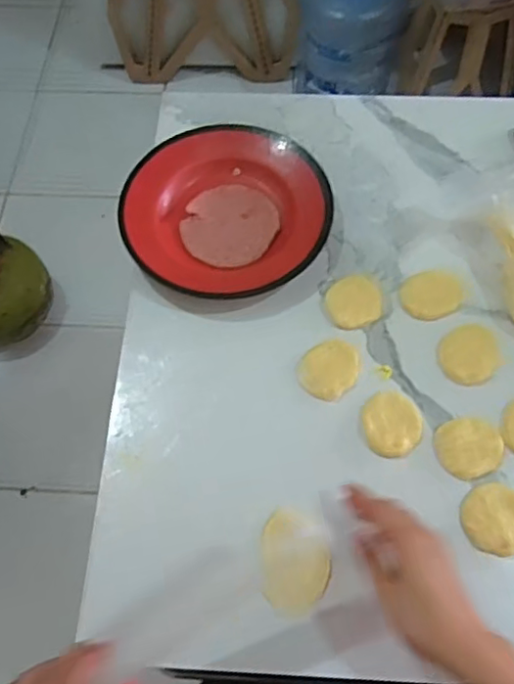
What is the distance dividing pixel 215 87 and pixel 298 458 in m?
1.609

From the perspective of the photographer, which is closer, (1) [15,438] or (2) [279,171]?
(2) [279,171]

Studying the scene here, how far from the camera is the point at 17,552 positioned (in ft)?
4.700

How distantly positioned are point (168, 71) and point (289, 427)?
1.640 metres

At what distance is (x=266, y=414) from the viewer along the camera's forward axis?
1.779 ft

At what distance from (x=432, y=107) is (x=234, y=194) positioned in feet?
0.855

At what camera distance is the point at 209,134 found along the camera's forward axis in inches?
24.75

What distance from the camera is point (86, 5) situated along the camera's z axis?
5.520ft

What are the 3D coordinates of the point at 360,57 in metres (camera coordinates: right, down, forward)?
(0.278, -0.762, 1.576)

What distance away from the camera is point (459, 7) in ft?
4.728

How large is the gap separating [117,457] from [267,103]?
0.439 m

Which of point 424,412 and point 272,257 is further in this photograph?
point 272,257

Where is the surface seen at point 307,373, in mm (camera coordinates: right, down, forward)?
(47, 28, 553)

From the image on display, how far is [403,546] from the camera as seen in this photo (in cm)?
43.0

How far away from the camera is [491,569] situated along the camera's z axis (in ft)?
1.600

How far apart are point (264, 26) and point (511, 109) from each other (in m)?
1.239

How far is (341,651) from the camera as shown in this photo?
1.505 feet

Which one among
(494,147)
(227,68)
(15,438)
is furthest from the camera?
(227,68)

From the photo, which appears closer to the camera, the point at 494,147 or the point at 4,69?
the point at 494,147

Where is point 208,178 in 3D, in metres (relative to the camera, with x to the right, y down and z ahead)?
(-0.051, -0.171, 0.620)

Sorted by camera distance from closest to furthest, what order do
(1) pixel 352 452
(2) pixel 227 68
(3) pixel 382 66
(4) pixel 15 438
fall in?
(1) pixel 352 452 → (4) pixel 15 438 → (3) pixel 382 66 → (2) pixel 227 68

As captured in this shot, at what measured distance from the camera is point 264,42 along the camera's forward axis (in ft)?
5.708

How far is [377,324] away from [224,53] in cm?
150.3
